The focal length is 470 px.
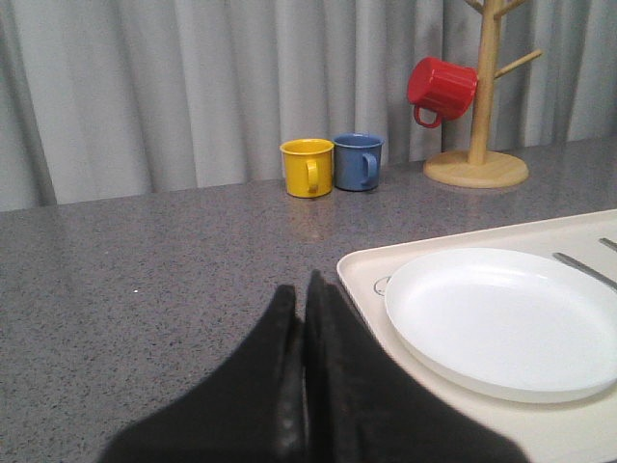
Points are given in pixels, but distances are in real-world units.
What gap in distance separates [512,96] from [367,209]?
0.38 m

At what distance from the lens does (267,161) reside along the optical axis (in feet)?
2.48

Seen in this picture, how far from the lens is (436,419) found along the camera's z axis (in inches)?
2.52

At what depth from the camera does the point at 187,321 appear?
416 mm

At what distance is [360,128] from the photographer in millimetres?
756

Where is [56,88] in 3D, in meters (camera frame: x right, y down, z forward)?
(-0.336, -0.162, 0.634)

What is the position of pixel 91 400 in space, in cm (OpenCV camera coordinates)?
(-15.3, 13.4, 33.5)

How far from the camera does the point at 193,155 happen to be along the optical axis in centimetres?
72.3

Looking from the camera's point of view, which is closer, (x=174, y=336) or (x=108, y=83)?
(x=174, y=336)

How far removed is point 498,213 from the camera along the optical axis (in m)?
0.60

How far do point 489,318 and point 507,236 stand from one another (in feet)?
0.54

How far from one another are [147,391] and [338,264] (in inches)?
8.16

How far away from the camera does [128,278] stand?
1.612ft

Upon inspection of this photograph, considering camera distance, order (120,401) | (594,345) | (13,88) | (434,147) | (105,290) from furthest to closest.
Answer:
(434,147), (13,88), (105,290), (594,345), (120,401)

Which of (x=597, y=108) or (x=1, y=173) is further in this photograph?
(x=597, y=108)

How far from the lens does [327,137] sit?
0.76 meters

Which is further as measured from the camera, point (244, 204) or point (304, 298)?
point (244, 204)

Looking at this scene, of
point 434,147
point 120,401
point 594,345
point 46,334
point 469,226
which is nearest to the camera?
point 120,401

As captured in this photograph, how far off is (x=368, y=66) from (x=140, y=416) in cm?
56.8

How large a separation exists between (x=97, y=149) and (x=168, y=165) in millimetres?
99

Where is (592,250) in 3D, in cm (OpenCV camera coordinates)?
(29.6, 4.2, 49.8)

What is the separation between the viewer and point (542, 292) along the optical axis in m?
0.42

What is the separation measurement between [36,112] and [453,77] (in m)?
0.56
